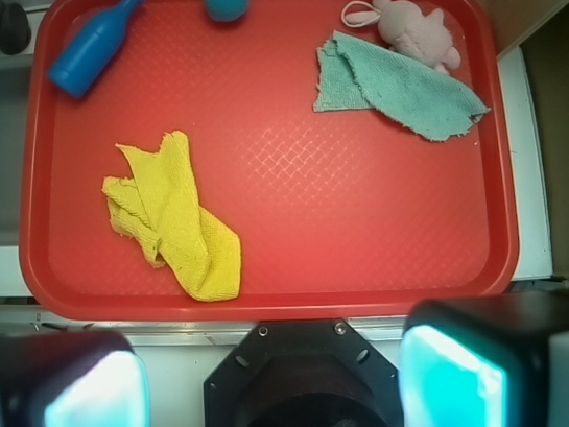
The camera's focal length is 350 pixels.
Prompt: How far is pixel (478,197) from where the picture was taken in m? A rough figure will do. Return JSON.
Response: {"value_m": 0.31}

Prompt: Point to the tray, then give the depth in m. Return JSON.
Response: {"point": [273, 307], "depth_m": 0.28}

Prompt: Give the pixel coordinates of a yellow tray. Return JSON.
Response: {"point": null}

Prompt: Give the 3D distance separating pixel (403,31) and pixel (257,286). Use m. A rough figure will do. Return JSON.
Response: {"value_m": 0.25}

